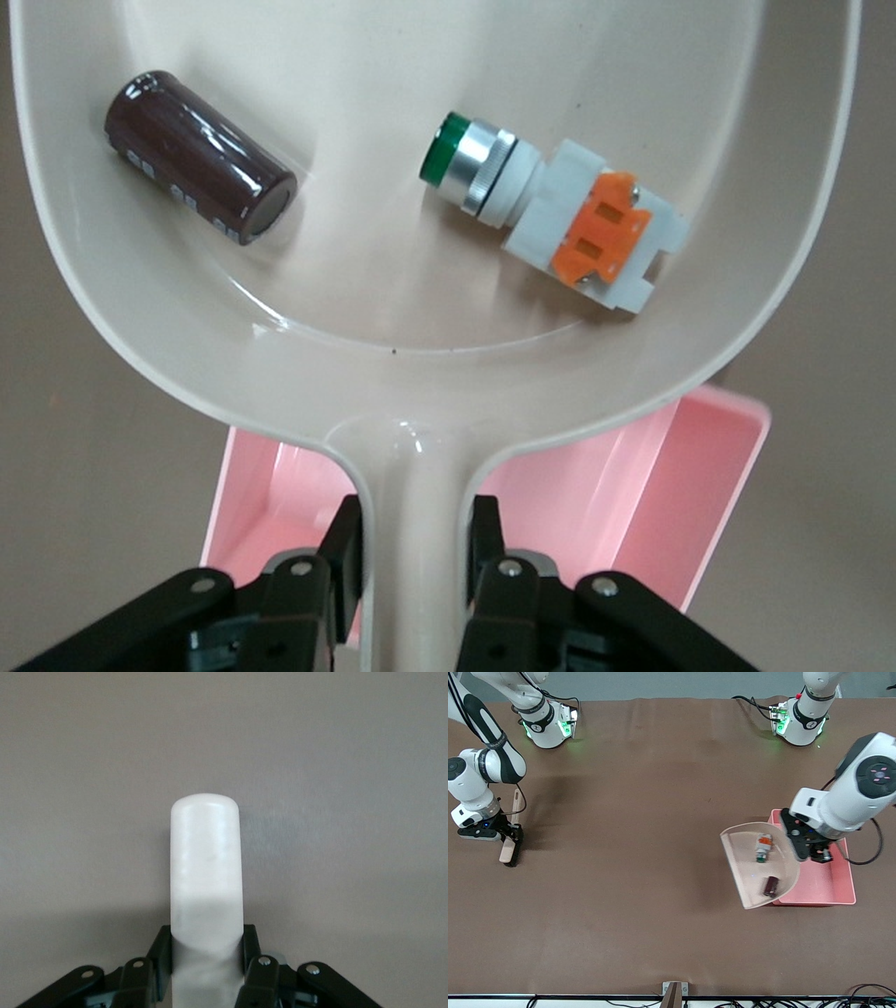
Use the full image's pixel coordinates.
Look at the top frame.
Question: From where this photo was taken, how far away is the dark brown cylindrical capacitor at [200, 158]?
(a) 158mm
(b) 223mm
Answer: (a) 158mm

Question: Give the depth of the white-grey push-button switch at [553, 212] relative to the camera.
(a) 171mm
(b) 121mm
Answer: (a) 171mm

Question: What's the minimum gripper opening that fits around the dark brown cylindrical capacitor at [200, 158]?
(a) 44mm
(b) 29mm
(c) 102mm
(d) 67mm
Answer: (b) 29mm

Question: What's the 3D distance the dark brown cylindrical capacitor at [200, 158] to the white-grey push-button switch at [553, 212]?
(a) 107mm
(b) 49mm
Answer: (a) 107mm

